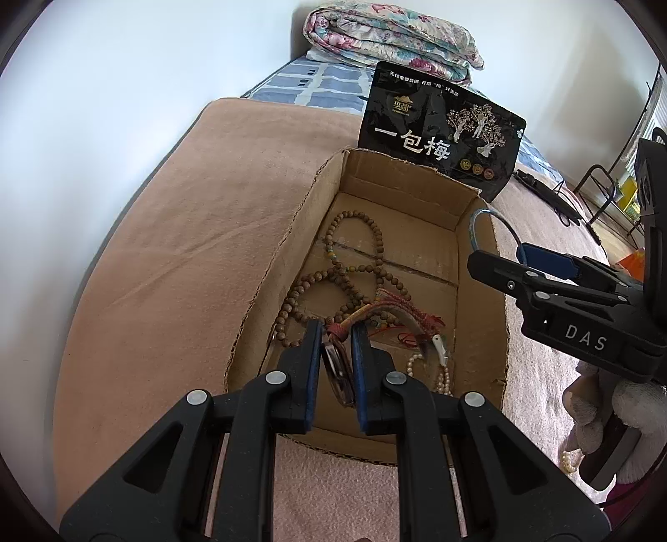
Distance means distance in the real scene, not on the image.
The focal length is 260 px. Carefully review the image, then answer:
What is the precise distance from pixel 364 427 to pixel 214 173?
1.065 feet

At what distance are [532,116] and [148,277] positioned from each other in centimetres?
207.9

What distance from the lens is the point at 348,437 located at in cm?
14.4

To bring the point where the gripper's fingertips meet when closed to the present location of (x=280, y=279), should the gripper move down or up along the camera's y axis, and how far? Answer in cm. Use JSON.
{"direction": "up", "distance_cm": 2.3}

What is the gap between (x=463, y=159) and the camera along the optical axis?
0.31 meters

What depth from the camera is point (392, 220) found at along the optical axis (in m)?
0.28

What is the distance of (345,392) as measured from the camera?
0.10m

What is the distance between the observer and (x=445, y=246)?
0.27 meters

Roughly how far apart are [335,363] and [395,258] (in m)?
0.17

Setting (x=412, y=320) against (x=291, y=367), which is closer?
(x=291, y=367)

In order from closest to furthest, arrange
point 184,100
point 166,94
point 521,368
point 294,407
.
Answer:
point 294,407
point 521,368
point 166,94
point 184,100

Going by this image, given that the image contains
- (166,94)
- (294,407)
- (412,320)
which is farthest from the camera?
(166,94)

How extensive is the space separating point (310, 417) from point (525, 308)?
10.3 centimetres

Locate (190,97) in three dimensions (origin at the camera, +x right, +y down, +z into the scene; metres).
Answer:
(-0.248, -0.285, 0.324)

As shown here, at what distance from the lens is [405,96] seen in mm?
279

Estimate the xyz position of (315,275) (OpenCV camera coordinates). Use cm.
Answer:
(-1.6, 1.0, 21.9)

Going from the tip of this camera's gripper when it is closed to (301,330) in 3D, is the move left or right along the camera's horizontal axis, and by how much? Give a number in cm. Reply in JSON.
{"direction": "left", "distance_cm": 2.6}

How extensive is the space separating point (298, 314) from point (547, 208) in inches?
21.56

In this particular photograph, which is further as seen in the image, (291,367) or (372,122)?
(372,122)

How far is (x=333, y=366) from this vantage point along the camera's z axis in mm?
105

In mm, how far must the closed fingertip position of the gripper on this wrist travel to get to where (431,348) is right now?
50

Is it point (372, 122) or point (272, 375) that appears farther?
point (372, 122)

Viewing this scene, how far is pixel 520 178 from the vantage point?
16.38 inches

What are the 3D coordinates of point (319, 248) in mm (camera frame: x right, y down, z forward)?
(-14, -14, 243)

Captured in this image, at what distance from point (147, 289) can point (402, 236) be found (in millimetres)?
266

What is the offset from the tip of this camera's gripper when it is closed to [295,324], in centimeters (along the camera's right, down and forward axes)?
(-3.0, 1.4, 6.7)

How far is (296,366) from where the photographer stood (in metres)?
0.09
